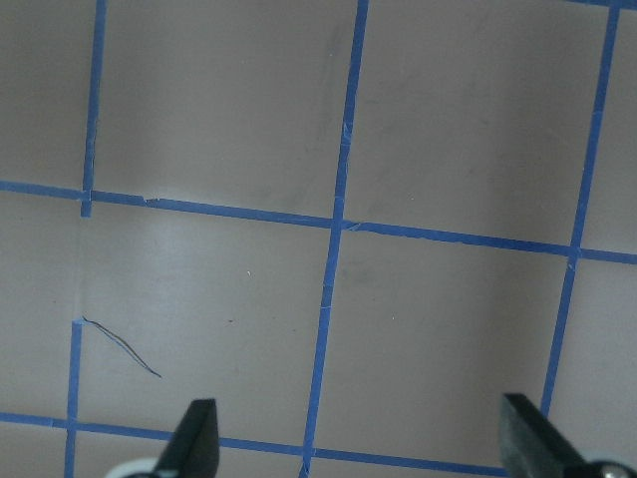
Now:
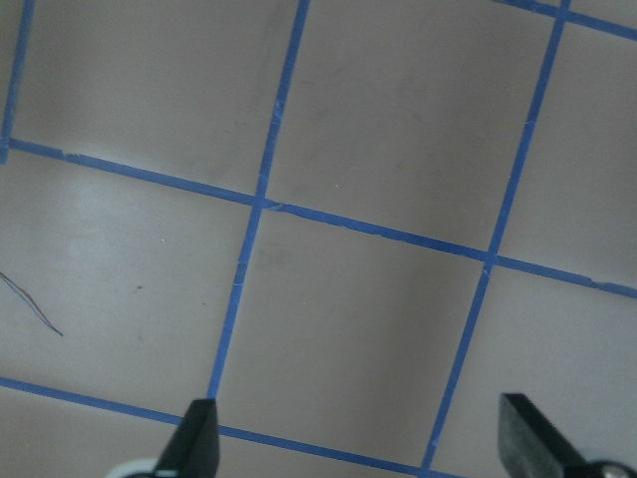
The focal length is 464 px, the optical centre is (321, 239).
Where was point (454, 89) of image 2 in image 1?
[517, 89]
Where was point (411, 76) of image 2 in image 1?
[474, 82]
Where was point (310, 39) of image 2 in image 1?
[371, 59]
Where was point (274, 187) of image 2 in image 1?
[351, 207]
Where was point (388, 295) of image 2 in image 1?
[475, 301]
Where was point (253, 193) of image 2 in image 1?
[331, 215]
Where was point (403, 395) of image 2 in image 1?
[501, 399]
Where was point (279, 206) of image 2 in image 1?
[357, 225]
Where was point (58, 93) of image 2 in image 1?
[134, 143]
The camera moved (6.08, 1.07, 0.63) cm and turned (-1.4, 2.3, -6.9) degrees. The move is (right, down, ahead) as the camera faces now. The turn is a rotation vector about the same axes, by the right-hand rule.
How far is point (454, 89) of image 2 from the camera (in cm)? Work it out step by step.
Same point in image 1: (517, 89)
Lens distortion: small
With the camera's turn undone = (517, 89) rotated by (1.4, -2.3, 6.9) degrees = (514, 102)
Shift in x = 514 − 454 = 60 px
Pixels from centre = 514 − 321 = 193 px
Depth = (focal length × move right − pixels from centre × move ahead) / shift = (464 × 6.08 − 193 × 0.63) / 60 = (2821.12 − 121.59) / 60 = 2699.53 / 60 = 45.0 cm
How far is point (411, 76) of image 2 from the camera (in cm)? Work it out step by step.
Same point in image 1: (474, 82)
Lens distortion: small
With the camera's turn undone = (474, 82) rotated by (1.4, -2.3, 6.9) degrees = (473, 90)
Shift in x = 473 − 411 = 62 px
Pixels from centre = 473 − 321 = 152 px
Depth = (focal length × move right − pixels from centre × move ahead) / shift = (464 × 6.08 − 152 × 0.63) / 62 = (2821.12 − 95.76) / 62 = 2725.36 / 62 = 44.0 cm
